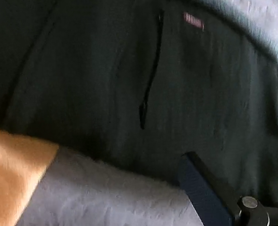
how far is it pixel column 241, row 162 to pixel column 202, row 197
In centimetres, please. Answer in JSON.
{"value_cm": 13}

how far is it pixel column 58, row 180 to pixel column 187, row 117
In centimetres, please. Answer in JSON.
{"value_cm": 10}

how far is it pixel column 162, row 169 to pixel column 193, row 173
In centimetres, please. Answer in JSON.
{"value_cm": 5}

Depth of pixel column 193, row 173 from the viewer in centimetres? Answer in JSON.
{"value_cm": 10}

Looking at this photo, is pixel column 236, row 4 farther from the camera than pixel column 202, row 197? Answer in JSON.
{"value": true}

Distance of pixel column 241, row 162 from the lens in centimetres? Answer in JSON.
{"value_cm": 20}

